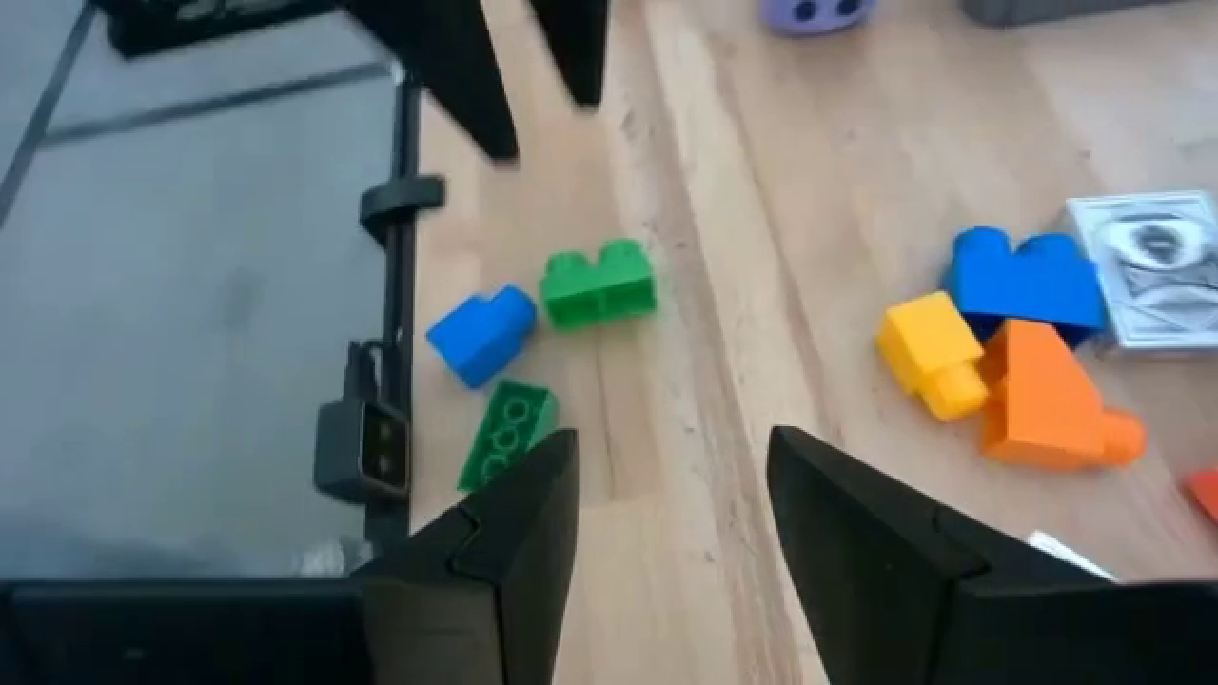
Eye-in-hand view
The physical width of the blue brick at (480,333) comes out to 6 centimeters.
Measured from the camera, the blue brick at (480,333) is 34 centimeters away.
